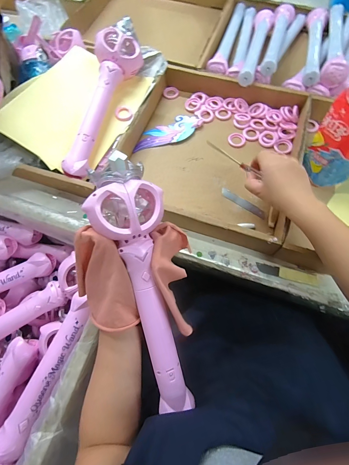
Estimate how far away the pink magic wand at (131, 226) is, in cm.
33.8
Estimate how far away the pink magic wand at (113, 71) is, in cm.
52.5
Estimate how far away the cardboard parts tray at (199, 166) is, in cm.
53.3
